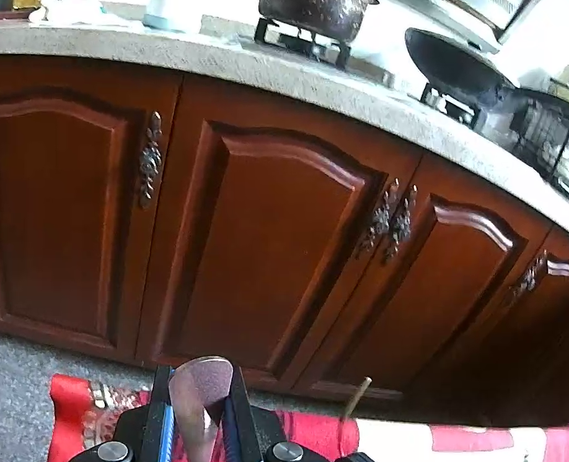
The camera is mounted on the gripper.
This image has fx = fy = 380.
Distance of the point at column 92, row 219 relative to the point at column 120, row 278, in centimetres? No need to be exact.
14 centimetres
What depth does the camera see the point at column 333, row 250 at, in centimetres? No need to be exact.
70 centimetres
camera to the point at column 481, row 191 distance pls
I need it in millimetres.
658 millimetres
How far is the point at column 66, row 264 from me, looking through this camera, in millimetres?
661 millimetres
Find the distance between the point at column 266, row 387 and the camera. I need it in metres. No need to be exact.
0.91 metres
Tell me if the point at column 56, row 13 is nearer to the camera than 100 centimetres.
yes
